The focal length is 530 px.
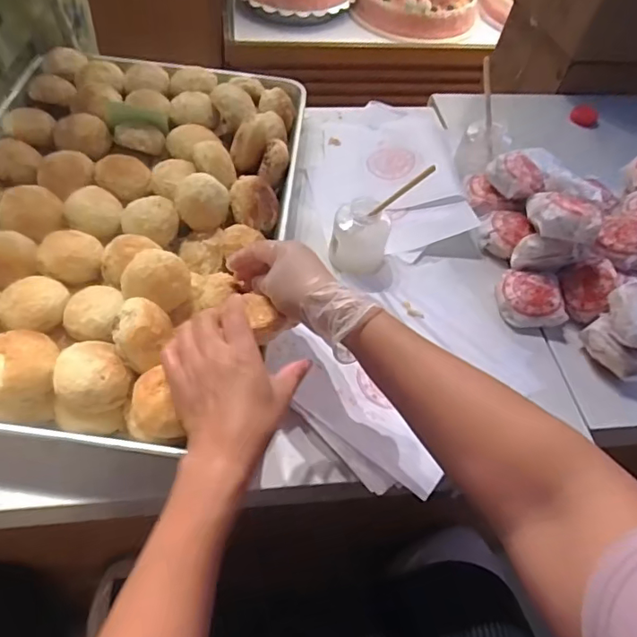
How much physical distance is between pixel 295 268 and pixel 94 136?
36.1cm

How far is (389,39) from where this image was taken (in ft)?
5.31

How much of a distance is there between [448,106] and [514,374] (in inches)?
18.41

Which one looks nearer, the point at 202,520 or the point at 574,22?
the point at 202,520

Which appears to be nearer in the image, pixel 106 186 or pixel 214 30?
pixel 106 186

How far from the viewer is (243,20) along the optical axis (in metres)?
1.51

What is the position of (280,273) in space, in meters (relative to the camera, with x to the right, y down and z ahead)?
(-0.034, -0.039, 0.464)

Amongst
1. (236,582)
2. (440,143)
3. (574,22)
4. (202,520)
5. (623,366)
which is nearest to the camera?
(202,520)

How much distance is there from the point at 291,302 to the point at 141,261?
15.7 cm

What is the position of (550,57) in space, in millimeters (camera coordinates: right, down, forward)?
(378, -429, 930)

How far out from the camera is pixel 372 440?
50.8 centimetres

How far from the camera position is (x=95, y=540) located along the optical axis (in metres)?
0.62

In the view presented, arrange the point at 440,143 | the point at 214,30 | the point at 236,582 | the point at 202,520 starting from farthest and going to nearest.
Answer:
the point at 214,30 > the point at 440,143 > the point at 236,582 > the point at 202,520

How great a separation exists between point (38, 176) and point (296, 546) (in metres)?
0.55

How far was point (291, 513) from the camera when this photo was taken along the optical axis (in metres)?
0.68

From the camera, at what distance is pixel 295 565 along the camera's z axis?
658mm

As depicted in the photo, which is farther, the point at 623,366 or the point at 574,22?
the point at 574,22

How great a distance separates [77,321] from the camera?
0.47 m

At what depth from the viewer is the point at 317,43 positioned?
160.8 centimetres

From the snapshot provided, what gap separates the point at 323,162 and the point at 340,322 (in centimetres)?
39.8

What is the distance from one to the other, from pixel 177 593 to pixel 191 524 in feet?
0.14

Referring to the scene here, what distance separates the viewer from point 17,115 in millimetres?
631

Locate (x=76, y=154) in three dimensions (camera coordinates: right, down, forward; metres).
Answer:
(-0.279, -0.188, 0.590)
